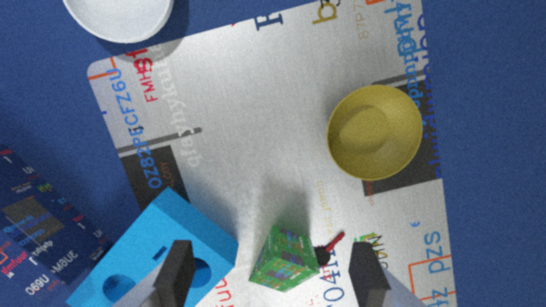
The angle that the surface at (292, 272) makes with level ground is 37°.
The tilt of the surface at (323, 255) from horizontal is 1°.
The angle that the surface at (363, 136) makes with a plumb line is 90°.
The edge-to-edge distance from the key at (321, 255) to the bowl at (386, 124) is 83mm.
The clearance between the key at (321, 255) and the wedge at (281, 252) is 9mm.
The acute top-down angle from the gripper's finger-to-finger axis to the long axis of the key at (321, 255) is 51°.
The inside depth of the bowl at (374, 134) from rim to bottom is 27mm.
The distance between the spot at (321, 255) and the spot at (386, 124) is 172mm.
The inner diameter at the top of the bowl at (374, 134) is 91mm.
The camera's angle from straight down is 13°.
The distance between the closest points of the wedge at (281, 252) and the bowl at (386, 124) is 96mm.
